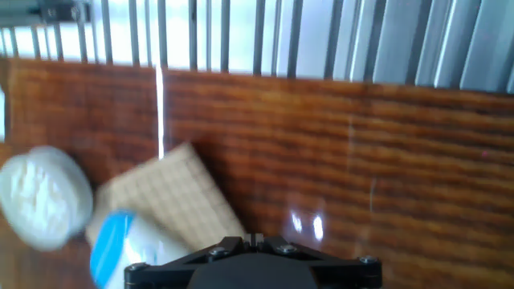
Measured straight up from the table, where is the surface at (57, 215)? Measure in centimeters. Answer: 4.5 cm
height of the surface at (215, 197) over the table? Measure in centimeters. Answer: 2.8 cm
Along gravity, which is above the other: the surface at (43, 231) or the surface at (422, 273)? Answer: The surface at (43, 231)
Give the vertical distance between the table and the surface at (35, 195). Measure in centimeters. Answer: 4.4 cm
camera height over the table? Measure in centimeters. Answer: 37.8 cm
